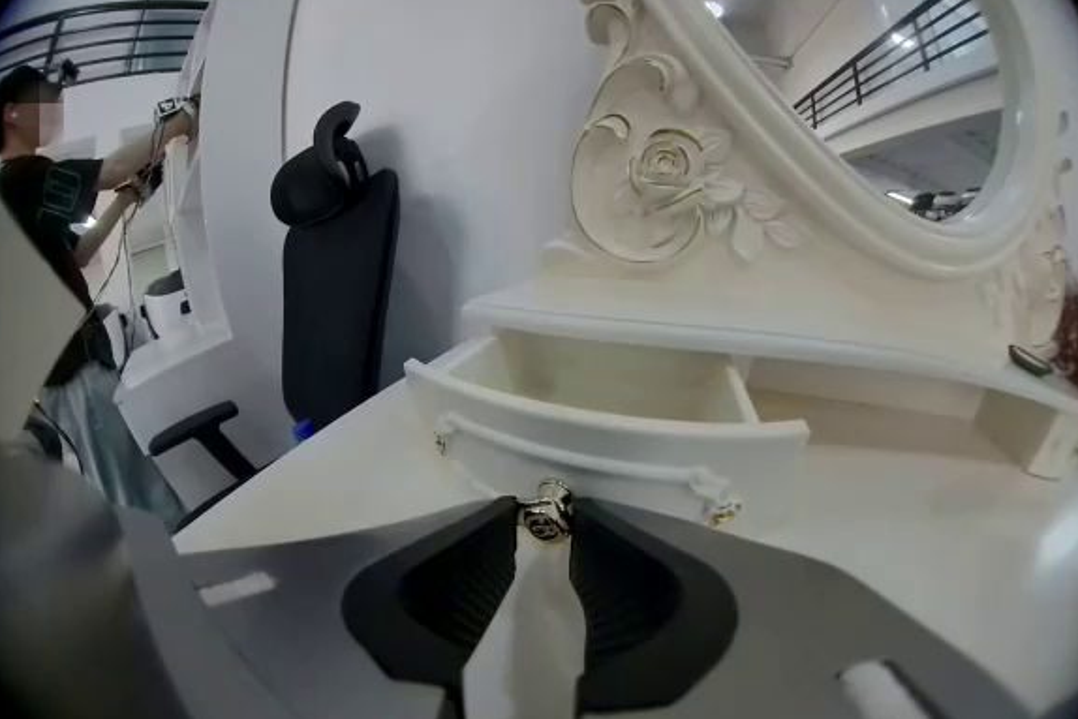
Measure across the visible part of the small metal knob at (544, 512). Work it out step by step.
True size ~ 2.1 cm
Edge pixels: (543, 541), (547, 479)
Size in the image = sqrt((547 - 543)**2 + (541 - 479)**2) = 62 px
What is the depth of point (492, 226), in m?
0.363
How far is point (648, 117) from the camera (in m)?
0.185
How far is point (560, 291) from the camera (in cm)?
21.6
